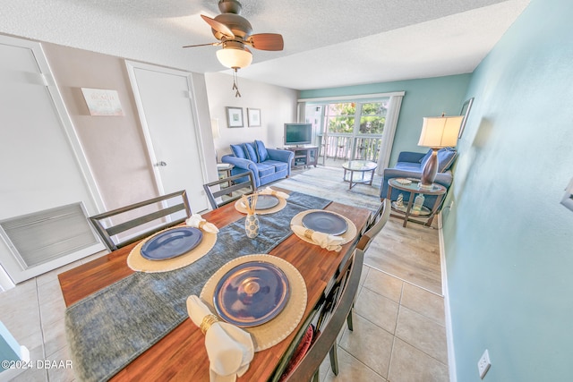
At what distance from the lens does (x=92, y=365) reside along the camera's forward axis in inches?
20.2

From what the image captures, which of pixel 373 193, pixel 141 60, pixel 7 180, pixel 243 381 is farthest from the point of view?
pixel 373 193

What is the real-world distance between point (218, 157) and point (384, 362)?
4.03 meters

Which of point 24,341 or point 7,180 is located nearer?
point 24,341

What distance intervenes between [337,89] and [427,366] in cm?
574

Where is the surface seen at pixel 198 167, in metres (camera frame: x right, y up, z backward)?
(-1.31, 0.35, -2.75)

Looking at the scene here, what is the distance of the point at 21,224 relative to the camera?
165cm

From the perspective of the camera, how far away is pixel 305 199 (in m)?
1.59

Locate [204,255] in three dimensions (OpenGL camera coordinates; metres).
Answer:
(-0.42, -0.33, -0.94)

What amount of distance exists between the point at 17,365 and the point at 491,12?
14.0 ft

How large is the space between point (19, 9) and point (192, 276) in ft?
6.15

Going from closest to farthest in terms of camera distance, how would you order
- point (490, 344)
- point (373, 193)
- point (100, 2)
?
point (490, 344) < point (100, 2) < point (373, 193)

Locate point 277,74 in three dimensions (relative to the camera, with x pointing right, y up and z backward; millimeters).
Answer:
(-198, 2453, -3898)

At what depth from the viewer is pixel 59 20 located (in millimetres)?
1224

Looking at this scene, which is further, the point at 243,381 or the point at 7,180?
the point at 7,180

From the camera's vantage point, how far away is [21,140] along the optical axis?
1535mm

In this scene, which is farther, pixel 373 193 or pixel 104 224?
pixel 373 193

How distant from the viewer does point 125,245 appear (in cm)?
107

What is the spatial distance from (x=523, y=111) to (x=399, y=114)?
13.0 ft

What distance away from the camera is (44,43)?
5.00ft

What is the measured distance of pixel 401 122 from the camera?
4543 mm

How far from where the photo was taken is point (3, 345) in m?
1.02

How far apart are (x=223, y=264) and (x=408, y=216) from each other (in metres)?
2.75
